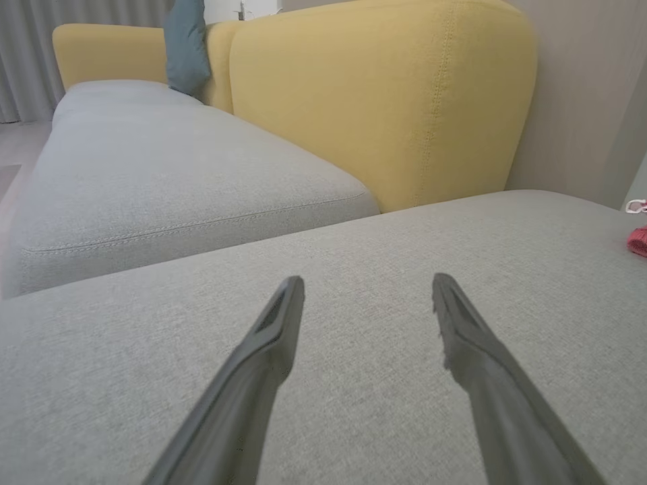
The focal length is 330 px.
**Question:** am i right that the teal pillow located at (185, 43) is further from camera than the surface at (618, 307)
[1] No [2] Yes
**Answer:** 2

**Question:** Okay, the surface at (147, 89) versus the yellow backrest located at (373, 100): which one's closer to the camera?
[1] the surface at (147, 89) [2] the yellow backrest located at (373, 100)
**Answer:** 2

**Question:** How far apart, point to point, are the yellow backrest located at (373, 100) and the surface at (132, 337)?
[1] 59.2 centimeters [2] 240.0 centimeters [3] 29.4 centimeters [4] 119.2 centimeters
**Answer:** 1

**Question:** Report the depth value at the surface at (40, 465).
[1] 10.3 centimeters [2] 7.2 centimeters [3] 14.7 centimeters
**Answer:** 3

